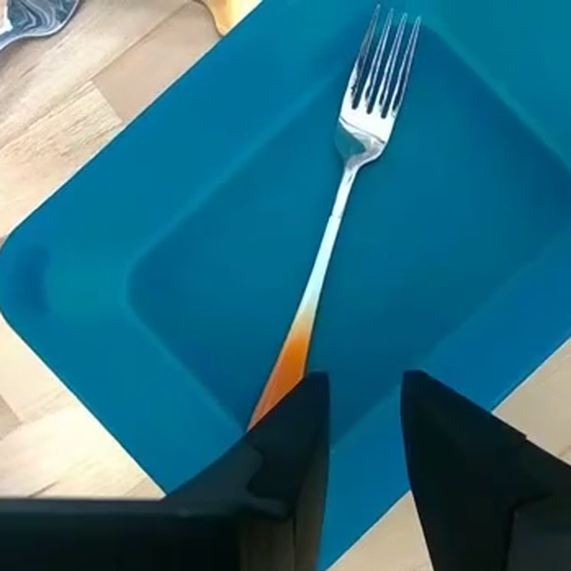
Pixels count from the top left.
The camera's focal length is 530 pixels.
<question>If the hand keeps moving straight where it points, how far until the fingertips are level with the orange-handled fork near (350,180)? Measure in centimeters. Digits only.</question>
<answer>11.4</answer>
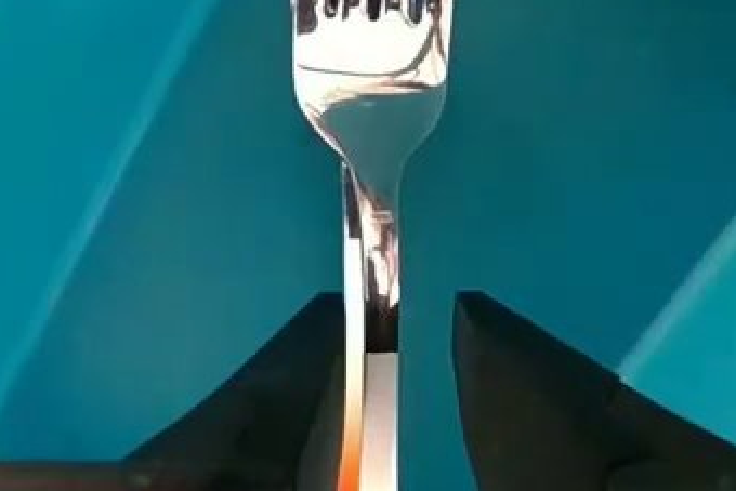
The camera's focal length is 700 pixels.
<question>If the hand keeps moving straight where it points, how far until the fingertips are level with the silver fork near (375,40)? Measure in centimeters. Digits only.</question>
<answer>1.7</answer>
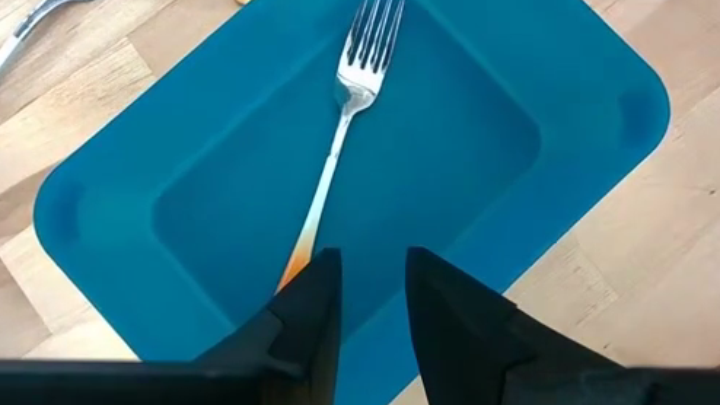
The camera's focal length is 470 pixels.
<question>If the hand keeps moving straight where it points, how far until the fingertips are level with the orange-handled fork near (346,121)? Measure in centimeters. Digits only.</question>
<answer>11.5</answer>
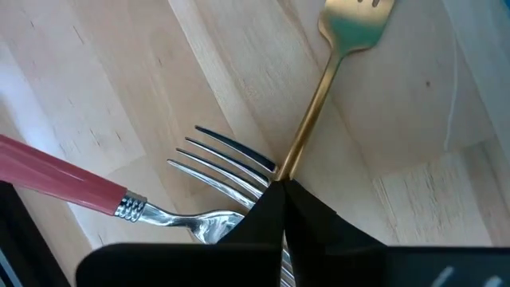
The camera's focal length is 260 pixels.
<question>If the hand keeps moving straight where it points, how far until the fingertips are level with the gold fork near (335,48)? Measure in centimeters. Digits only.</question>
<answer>1.2</answer>
